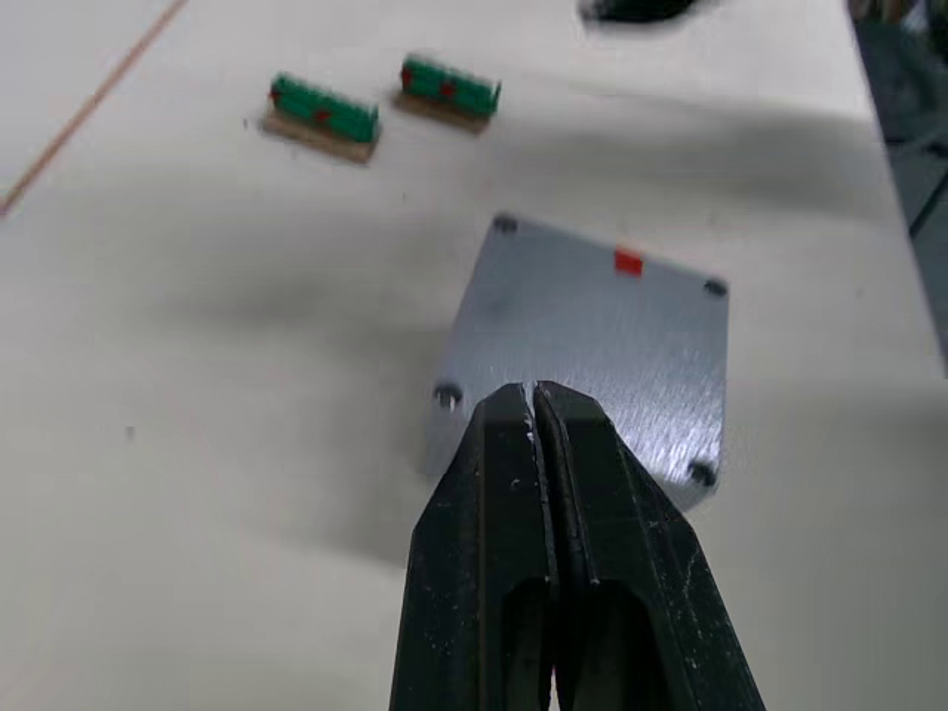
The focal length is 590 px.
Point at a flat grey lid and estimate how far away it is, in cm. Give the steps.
Pixel: (591, 348)
Endpoints: (448, 342), (725, 380)
Size in the image = sqrt((725 - 448)^2 + (380 - 342)^2) = 280 px
Real size: about 7.7 cm
Distance from the camera = focal length * real size / size in the image = 590 * 7.7 / 280 = 16.2 cm
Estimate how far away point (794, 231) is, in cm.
28.1
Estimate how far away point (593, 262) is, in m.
0.17
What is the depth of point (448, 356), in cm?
15.1
